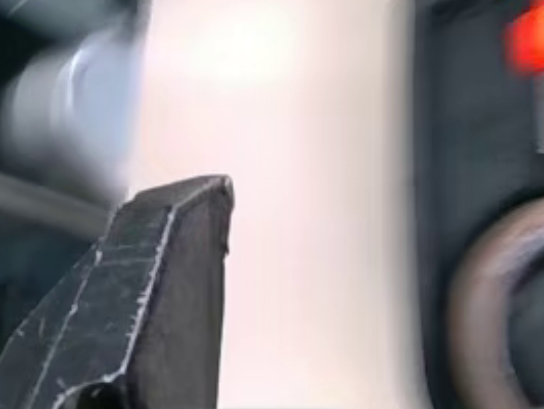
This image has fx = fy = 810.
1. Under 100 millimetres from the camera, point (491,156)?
nope
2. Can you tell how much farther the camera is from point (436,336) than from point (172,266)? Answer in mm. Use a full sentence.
Along the viewing axis, point (436,336) lies beyond point (172,266) by 79 millimetres.
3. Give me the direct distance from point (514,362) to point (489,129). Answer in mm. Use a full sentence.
distance from point (514,362) to point (489,129) is roughly 48 millimetres
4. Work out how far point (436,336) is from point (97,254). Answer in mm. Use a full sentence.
A straight line from point (436,336) to point (97,254) would be 94 millimetres long.
